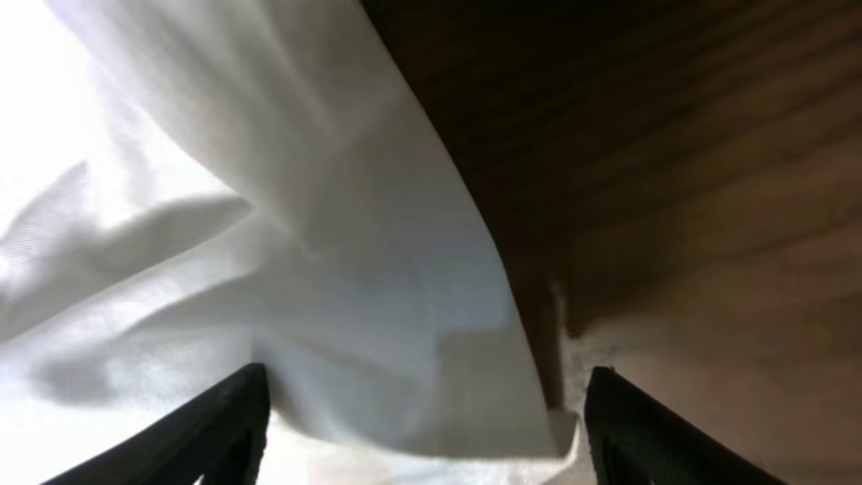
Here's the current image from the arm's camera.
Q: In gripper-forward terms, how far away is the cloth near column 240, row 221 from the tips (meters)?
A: 0.021 m
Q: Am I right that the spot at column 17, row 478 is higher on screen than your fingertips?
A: no
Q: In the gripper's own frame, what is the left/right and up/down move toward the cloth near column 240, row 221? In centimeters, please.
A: left by 4.3 cm, then up by 3.3 cm
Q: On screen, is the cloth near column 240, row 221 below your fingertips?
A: no
